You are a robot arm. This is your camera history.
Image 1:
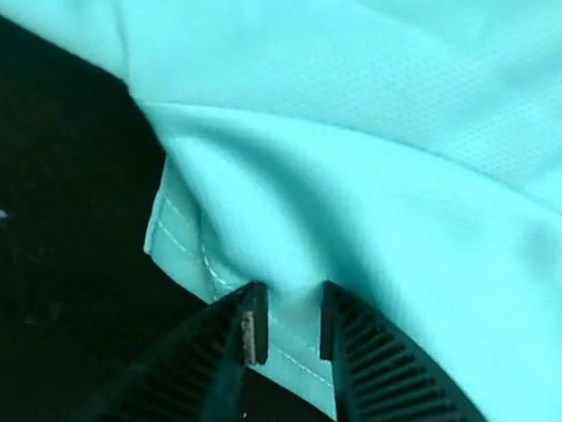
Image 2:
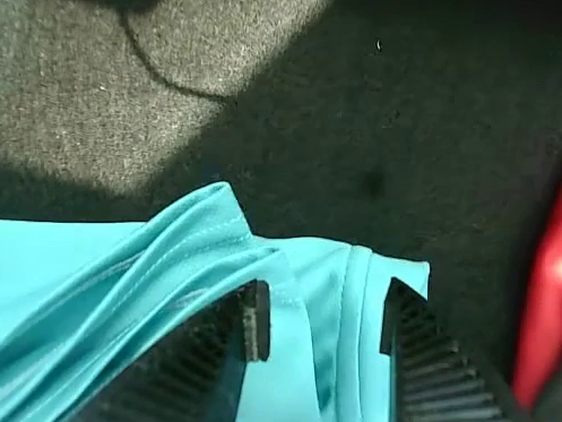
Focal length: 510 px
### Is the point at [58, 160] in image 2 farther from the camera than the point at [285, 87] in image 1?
Yes.

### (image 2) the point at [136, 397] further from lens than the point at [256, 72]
No.

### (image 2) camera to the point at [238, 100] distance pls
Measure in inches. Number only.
7.5

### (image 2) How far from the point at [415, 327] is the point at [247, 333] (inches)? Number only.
1.5

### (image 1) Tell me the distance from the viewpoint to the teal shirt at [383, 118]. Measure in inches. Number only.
5.1

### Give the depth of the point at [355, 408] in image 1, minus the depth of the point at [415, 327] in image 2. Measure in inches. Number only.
-0.9

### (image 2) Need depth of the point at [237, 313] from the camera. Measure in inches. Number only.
4.6

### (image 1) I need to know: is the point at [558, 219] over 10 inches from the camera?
No.

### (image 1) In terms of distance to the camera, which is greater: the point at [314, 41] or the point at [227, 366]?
point at [314, 41]

